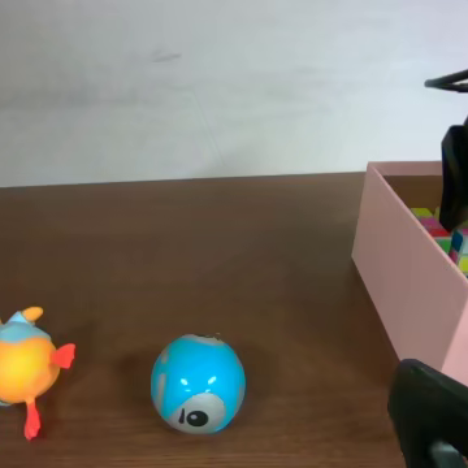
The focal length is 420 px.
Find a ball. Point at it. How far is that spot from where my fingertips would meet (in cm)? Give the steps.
Where the fingertips would meet: at (189, 384), depth: about 9.5 cm
Ball: at (196, 371), depth: about 24.4 cm
Forward = object depth - fingertip depth = 24.4 - 9.5 = 14.9 cm
Right of the fingertips: about 0.3 cm
Down from the fingertips: about 4.5 cm
Distance = sqrt(forward^2 + right^2 + down^2) = sqrt(14.9^2 + 0.3^2 + 4.5^2) = 15.6 cm
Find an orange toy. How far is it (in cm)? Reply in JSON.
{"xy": [12, 350], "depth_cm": 27.3}
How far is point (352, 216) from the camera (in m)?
0.506
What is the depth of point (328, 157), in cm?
60.8
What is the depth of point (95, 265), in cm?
43.9
